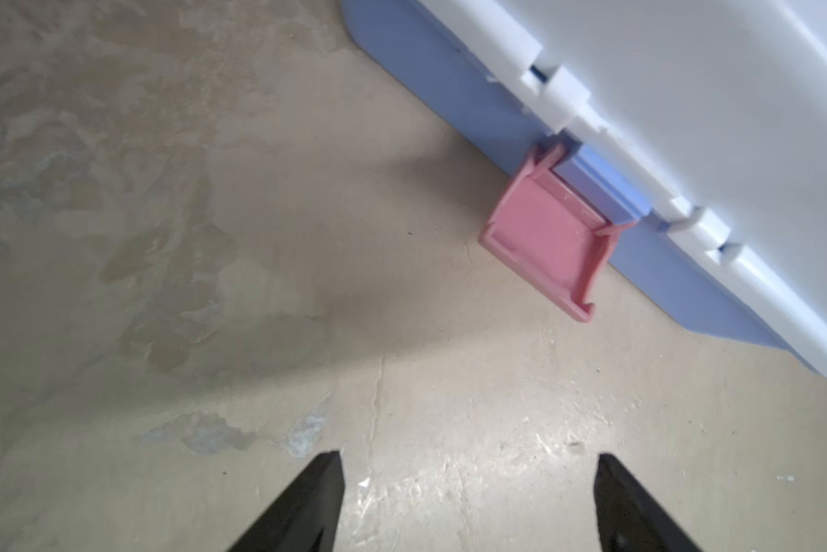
Input: After a 1.8 inches push forward along its pointing axis, is the end effector still shy of the pink latch @ (548, 234)? Reply YES or NO.
Output: YES.
Input: Check whether the pink latch @ (548, 234) lies right of the TCP. Reply YES or NO.
Output: YES.
